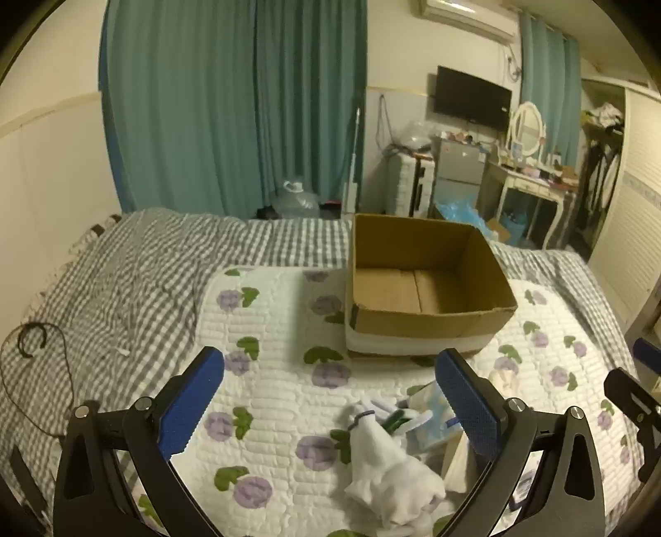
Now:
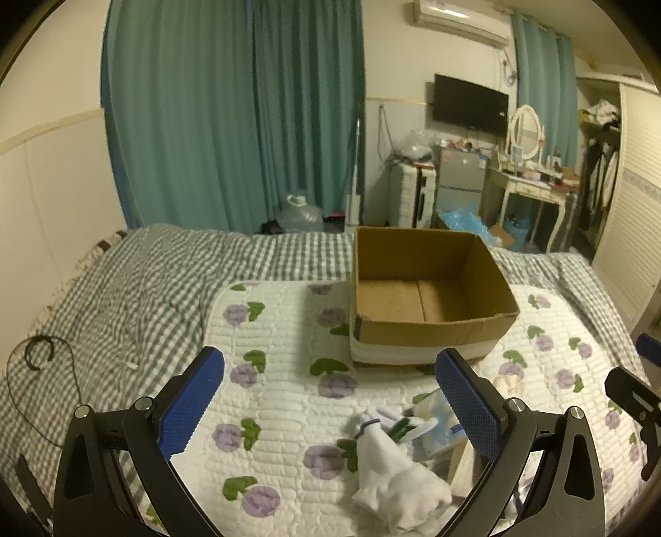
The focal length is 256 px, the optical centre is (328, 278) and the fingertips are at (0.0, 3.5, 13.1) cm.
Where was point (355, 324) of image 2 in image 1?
[352, 313]
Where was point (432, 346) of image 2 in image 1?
[428, 337]
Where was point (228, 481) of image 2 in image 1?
[219, 471]
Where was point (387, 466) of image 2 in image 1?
[381, 459]
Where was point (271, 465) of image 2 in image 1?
[263, 455]
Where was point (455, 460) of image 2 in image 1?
[449, 454]
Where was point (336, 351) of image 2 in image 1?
[330, 340]
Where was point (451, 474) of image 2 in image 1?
[445, 467]
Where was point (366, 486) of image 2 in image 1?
[359, 479]
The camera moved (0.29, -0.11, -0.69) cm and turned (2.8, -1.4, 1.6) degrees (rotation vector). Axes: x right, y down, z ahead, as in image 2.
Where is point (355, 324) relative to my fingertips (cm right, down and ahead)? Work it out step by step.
In image 1: (352, 313)
Lens distortion: small
Corrected for the turn = (352, 313) rotated by (-2.8, 1.4, -1.6) degrees = (360, 325)
Shift in x = 360 − 355 = 5 px, too small to triangulate
Depth ≈ 28.1 cm
Right of the camera ≈ 3.1 cm
Down from the camera ≈ 5.2 cm
Offset = (right, down, depth) − fingertips = (3.1, 5.2, 28.1) − (0.0, 3.5, 13.1) = (3.1, 1.7, 15.0) cm
Would the fingertips close on that exact spot? no
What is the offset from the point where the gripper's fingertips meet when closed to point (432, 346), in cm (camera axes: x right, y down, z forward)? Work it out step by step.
In image 1: (428, 337)
Lens distortion: small
Corrected for the turn = (428, 337) rotated by (-2.8, 1.4, -1.6) degrees = (438, 348)
Shift in x = 438 − 432 = 6 px, too small to triangulate
Depth ≈ 28.3 cm
Right of the camera ≈ 12.6 cm
Down from the camera ≈ 8.2 cm
Offset = (right, down, depth) − fingertips = (12.6, 8.2, 28.3) − (0.0, 3.5, 13.1) = (12.6, 4.7, 15.2) cm
Would the fingertips close on that exact spot? no
